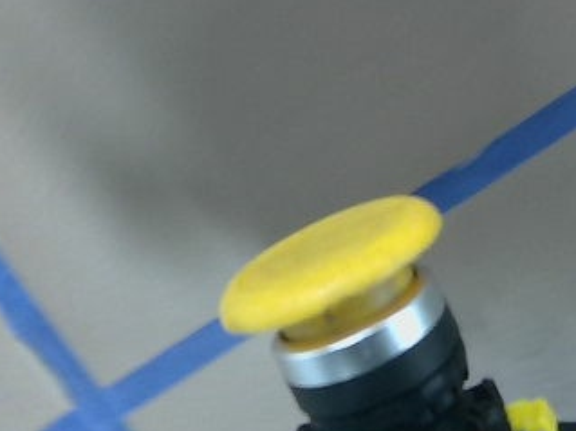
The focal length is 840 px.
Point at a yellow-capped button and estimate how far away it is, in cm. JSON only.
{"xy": [349, 262], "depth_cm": 13.4}
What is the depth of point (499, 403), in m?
0.147
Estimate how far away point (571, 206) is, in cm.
20.7
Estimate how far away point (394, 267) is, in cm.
13.7
